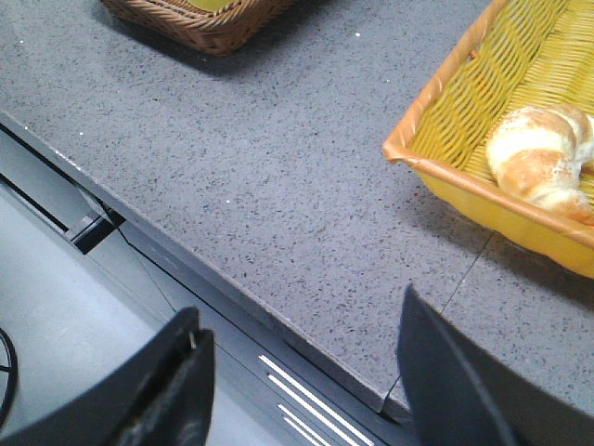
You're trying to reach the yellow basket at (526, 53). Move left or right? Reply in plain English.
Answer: Compared with the jaws, the yellow basket at (526, 53) is off to the right.
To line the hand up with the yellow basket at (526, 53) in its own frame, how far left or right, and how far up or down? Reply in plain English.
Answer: To center the yellow basket at (526, 53) on the tool axis, the gripper moves 20.5 cm to the right and 5.9 cm up.
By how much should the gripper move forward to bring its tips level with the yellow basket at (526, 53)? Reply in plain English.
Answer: The gripper's remaining advance to be level with the yellow basket at (526, 53) is 34.5 cm.
